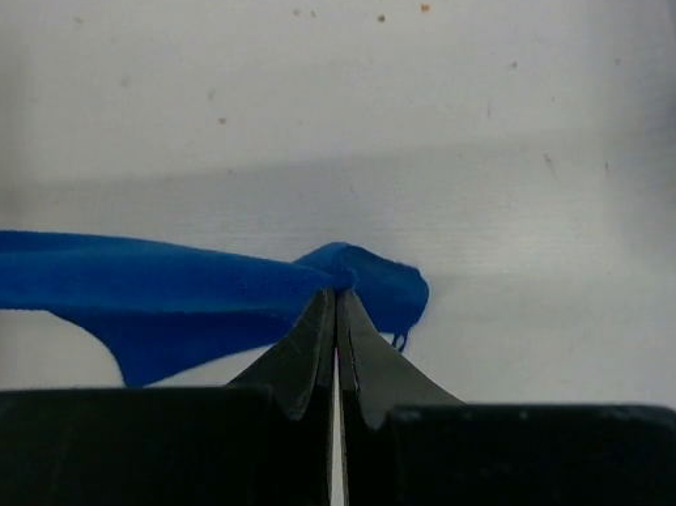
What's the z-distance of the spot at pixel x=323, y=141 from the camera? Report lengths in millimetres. The spot at pixel x=323, y=141 sits about 429mm away.
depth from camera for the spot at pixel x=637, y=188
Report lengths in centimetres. 37.7cm or so.
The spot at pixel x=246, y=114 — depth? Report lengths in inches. 17.5in, roughly.
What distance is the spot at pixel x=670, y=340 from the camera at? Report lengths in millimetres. It's about 364mm away.
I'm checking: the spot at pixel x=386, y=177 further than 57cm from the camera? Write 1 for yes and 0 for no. 0
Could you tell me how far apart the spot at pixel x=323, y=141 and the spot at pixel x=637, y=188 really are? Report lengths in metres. Just about 0.245m.
